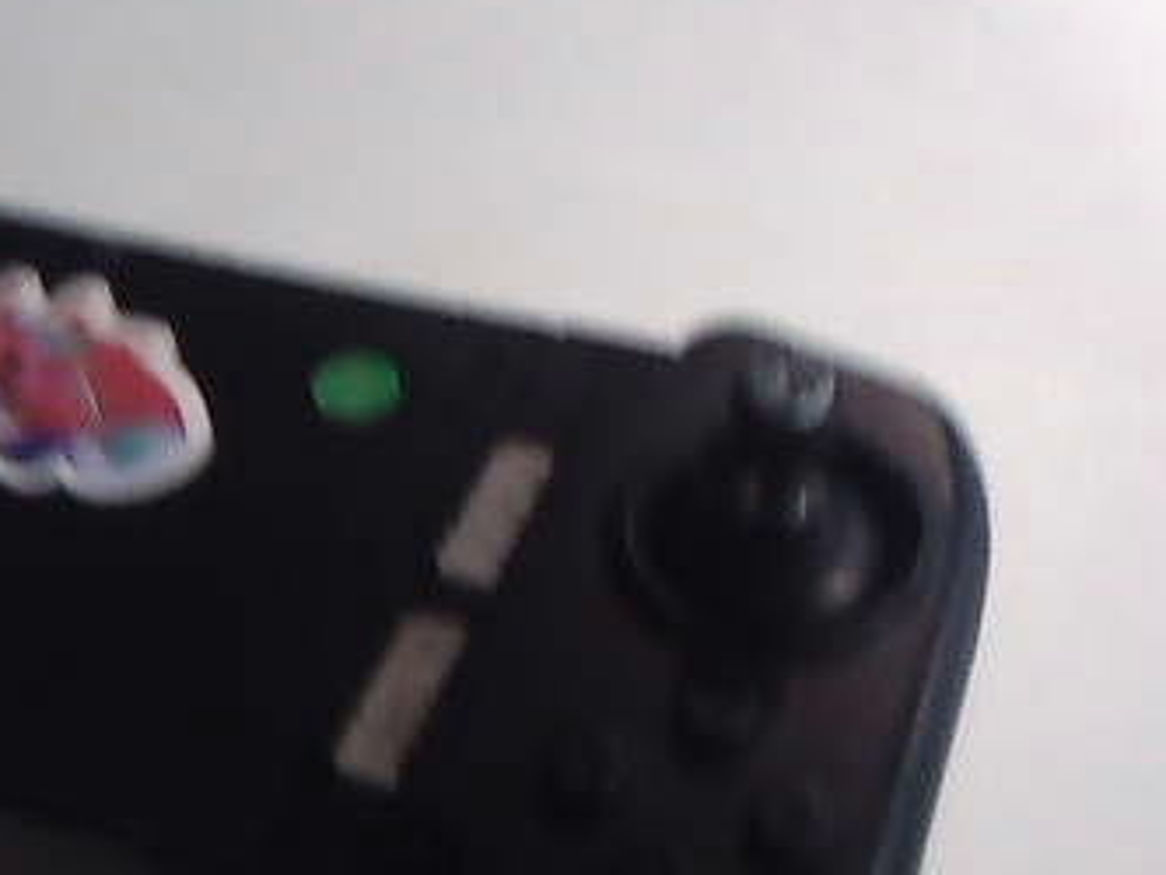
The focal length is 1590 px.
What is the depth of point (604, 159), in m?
0.252
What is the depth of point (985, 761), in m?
0.180
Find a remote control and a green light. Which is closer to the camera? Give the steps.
Remote control: pixel (498, 666), depth ~ 14.7 cm
Green light: pixel (358, 383), depth ~ 18.1 cm
Compare the depths: 14.7 < 18.1
Closer to the camera: remote control
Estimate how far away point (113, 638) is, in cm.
15.9
